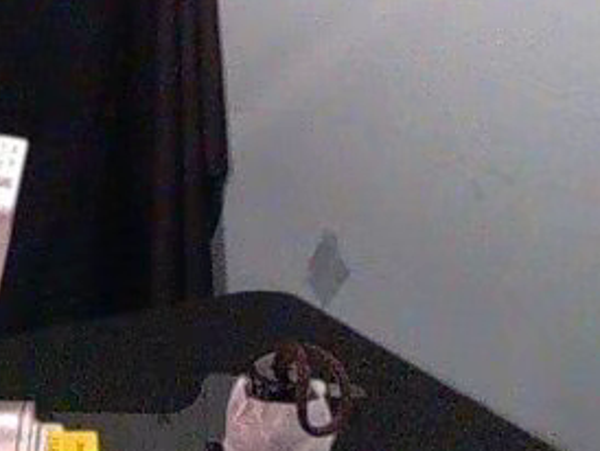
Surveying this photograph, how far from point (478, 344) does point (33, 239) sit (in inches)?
19.62

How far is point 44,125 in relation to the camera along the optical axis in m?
0.921

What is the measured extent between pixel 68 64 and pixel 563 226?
1.831 ft

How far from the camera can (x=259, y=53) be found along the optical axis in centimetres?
90.4

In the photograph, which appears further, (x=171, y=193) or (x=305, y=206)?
(x=171, y=193)

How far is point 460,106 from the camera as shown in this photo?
2.229 feet

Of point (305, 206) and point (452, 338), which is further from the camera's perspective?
point (305, 206)

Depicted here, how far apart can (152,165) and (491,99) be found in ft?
1.493

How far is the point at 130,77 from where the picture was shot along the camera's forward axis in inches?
38.29

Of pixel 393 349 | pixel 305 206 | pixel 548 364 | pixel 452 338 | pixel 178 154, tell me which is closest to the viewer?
pixel 548 364

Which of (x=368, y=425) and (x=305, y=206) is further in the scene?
(x=305, y=206)

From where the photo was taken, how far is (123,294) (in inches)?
40.63

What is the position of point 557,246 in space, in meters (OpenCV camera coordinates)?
(0.177, 0.013, 0.628)

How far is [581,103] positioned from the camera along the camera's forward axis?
589mm

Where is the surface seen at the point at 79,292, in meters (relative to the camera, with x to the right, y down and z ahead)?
(-0.255, 0.077, 0.996)

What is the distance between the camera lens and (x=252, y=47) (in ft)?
3.000

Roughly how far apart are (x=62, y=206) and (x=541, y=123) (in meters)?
0.553

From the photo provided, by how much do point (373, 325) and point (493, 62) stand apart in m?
0.284

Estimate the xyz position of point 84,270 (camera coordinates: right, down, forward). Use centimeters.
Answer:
(-25.0, 5.2, 99.3)

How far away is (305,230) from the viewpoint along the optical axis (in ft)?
2.913

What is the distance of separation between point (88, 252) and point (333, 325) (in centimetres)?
31.7

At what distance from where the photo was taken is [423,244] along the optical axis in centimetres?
74.5

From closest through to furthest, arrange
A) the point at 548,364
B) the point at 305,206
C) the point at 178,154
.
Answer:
the point at 548,364 → the point at 305,206 → the point at 178,154
